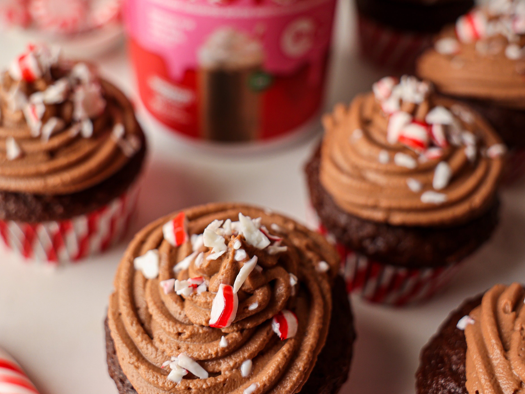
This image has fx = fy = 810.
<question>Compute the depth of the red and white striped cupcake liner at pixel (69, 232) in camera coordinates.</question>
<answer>Roughly 32.2 centimetres.</answer>
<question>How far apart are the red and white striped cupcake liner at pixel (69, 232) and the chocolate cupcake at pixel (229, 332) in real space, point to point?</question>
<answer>Roughly 9.9 centimetres.</answer>
